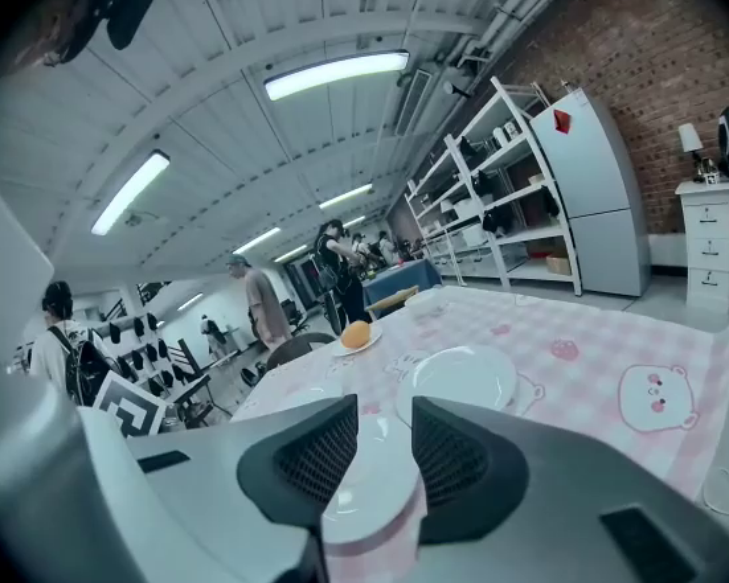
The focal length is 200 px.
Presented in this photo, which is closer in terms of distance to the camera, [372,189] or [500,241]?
[500,241]

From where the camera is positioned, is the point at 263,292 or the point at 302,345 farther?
the point at 263,292

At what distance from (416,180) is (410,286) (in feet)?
12.763

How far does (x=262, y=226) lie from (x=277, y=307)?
3.270 m

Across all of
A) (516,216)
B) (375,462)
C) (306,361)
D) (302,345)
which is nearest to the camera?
(375,462)

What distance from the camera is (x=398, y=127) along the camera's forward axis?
8.271 ft

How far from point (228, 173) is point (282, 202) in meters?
1.553

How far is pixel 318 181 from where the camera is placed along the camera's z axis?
12.139ft

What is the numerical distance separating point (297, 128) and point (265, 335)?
8.228 ft

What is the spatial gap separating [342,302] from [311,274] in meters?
4.093

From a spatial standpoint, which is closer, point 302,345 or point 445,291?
point 445,291

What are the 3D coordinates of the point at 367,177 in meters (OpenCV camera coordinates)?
(0.031, -2.721, 4.422)

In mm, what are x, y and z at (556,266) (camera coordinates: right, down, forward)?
(1768, -252, 1375)

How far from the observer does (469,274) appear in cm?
278.2

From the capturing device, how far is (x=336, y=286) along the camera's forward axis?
1828 millimetres

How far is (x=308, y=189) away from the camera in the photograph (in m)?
3.835

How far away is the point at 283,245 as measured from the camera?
5.124 metres

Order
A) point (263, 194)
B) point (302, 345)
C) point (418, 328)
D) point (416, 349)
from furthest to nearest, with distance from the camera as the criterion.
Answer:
1. point (263, 194)
2. point (302, 345)
3. point (418, 328)
4. point (416, 349)

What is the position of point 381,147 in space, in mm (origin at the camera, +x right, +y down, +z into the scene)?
(276, -2681, 3247)

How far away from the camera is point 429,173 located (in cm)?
269.3

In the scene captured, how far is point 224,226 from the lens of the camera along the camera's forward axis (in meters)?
3.400

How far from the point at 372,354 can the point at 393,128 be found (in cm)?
369.3

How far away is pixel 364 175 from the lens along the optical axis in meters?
4.230
